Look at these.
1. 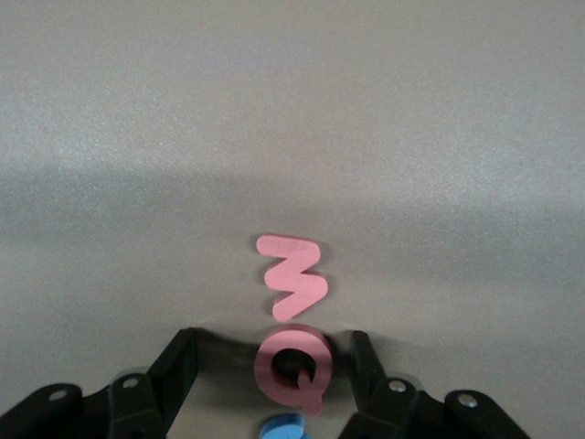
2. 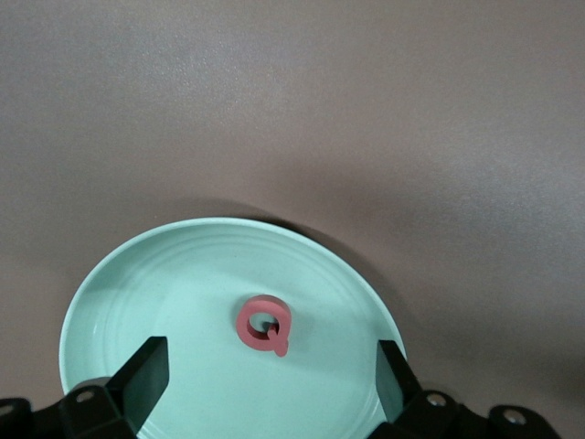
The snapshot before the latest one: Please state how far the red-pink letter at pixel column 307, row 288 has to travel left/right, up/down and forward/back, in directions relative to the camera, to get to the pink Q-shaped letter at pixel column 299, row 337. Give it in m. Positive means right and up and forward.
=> (-0.003, -0.020, 0.000)
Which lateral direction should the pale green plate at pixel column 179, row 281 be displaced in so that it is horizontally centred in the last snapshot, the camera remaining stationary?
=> right
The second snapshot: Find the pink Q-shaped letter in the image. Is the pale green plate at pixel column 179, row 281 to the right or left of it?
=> left
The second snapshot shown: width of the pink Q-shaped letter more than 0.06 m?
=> nope
